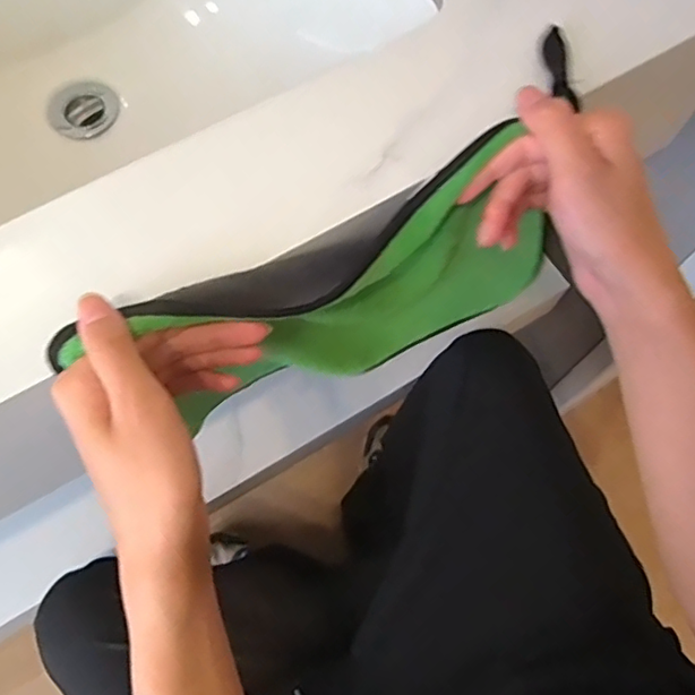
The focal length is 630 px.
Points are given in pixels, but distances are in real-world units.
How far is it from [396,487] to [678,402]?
543 millimetres

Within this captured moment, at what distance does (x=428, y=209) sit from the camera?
13.04 inches

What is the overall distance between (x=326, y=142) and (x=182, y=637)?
0.847 ft

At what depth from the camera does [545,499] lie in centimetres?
57.7

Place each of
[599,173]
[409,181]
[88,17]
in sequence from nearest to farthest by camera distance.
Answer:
[599,173] < [409,181] < [88,17]

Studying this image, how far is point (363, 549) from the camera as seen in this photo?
3.154ft

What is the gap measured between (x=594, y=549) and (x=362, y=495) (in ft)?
1.339

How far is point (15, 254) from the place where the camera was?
33.5 cm

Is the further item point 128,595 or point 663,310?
point 663,310

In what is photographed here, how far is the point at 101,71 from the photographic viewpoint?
55.1 cm

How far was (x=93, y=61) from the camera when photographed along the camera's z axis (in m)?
0.548

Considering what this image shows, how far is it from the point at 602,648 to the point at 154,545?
422 mm

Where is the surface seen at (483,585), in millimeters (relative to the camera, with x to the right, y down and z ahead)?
(121, 211, 565)

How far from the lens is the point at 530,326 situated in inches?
29.41

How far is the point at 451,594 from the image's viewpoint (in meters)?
0.564

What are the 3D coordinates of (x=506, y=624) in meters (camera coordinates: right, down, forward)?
(0.137, 0.239, 0.549)

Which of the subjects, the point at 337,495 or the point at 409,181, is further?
the point at 337,495

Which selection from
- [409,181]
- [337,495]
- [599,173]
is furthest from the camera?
[337,495]

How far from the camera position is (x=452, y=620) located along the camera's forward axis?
0.555 meters

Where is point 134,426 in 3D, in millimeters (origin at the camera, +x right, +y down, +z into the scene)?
(-89, 33, 264)

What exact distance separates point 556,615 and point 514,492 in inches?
4.18

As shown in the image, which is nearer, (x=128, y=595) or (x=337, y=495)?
(x=128, y=595)

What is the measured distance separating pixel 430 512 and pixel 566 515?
0.120 metres
